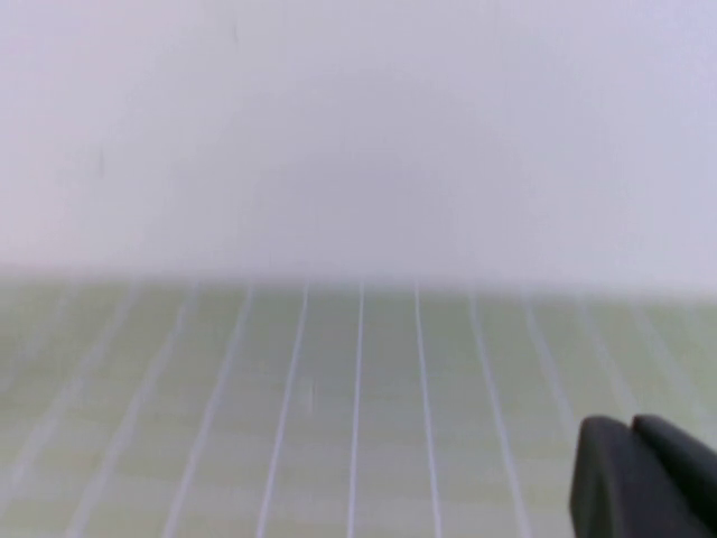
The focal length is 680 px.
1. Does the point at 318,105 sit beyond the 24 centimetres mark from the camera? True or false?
true
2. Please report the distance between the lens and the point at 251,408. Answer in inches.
That's 18.3 inches.
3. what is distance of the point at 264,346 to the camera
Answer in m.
The camera is 0.530 metres from the point at 264,346.
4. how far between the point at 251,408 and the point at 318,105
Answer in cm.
They're about 24.8 centimetres apart.
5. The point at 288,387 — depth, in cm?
The camera is 48.7 centimetres from the point at 288,387.
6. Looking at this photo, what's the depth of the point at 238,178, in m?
0.578 metres or so.
